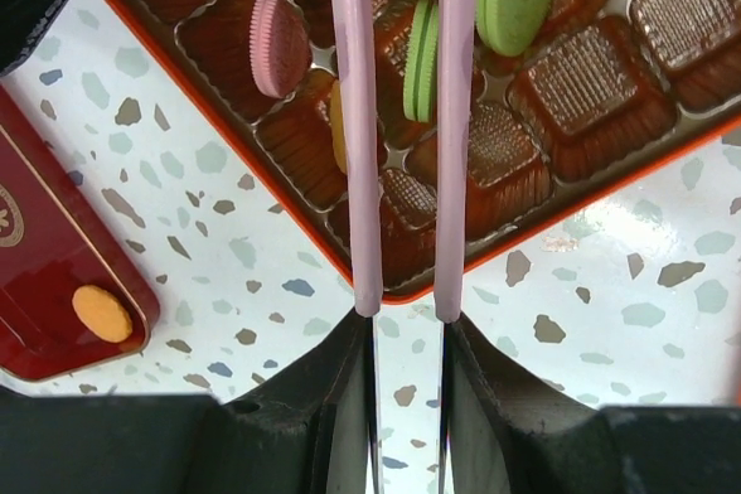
Operator: If this photo were rotated 360 degrees, which side would the orange cookie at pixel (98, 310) be on, left or right?
A. right
B. left
Robot: B.
Operator: As the wrist camera sees it, which direction, left or right, takes the gripper away from contact with the orange cookie?
A. right
B. left
Robot: A.
